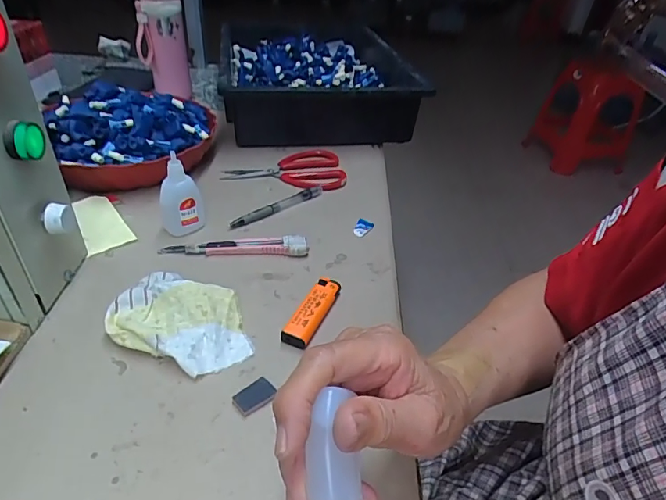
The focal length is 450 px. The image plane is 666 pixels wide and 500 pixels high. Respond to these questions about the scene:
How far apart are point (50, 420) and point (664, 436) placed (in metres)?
0.366

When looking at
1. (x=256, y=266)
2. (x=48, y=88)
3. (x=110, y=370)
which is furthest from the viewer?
(x=48, y=88)

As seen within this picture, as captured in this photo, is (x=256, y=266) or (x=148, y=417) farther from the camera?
(x=256, y=266)

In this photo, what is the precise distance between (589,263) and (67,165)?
1.730ft

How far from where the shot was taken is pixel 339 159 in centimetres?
62.6

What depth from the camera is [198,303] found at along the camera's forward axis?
0.375m

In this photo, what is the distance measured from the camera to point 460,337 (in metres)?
0.335

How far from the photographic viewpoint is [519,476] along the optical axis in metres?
0.354

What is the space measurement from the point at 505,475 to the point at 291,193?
0.378 metres

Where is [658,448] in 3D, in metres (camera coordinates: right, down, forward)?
(0.144, 0.088, 0.198)

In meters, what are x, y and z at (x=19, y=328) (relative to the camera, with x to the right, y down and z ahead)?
(-0.250, 0.063, 0.359)

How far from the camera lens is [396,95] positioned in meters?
0.643

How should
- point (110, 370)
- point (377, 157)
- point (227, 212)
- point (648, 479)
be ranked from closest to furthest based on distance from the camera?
point (648, 479) < point (110, 370) < point (227, 212) < point (377, 157)

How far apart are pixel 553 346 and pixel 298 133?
0.442 meters

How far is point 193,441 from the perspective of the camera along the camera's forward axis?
31.0 cm

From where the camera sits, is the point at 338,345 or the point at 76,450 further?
the point at 76,450

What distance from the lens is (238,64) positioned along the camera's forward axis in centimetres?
80.6

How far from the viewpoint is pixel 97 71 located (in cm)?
87.8

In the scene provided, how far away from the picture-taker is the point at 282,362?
1.214 ft

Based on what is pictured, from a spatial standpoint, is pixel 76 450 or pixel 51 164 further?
pixel 51 164

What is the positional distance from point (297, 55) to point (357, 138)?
0.257 metres

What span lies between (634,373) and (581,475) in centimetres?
5.8

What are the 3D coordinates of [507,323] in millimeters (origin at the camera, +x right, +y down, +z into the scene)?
(135, 56, 347)
